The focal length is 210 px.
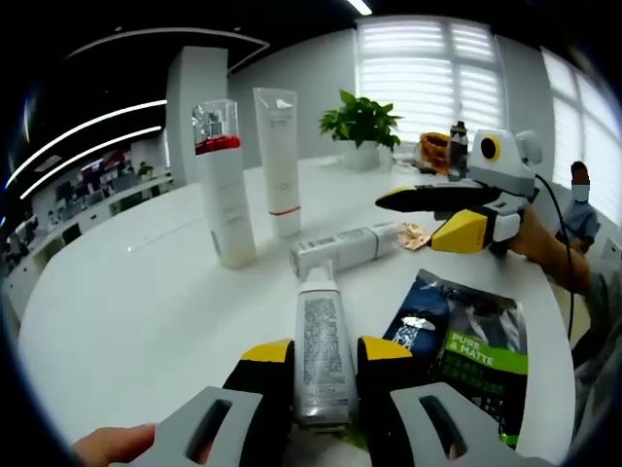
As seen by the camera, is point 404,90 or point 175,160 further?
point 175,160

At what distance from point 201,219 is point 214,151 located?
24.7 centimetres

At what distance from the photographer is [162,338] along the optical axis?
0.114 metres

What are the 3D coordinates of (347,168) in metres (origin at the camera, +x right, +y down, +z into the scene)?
(0.115, -0.339, 0.854)

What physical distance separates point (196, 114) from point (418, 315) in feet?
0.800

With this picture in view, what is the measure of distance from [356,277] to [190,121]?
9.053 feet

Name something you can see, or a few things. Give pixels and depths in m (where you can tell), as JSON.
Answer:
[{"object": "red-collared pump bottle", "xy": [223, 185], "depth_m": 0.160}, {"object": "white table", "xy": [126, 303]}, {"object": "white tube", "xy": [279, 161], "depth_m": 0.217}, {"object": "clear labelled bottle", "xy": [321, 351]}]

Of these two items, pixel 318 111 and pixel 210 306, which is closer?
pixel 210 306

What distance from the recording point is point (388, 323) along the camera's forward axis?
5.35 inches

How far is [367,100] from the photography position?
0.769 m

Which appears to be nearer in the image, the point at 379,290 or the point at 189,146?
the point at 379,290

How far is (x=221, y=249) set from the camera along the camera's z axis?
0.620 feet

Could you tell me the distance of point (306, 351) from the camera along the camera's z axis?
8.7 cm

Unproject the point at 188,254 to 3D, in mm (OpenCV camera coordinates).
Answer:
(-174, 11, 230)

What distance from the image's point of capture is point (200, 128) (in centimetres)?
13.6

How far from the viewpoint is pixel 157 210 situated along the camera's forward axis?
17.81 inches

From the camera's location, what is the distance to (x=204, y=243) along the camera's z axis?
0.255 meters

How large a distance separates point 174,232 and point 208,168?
0.738ft
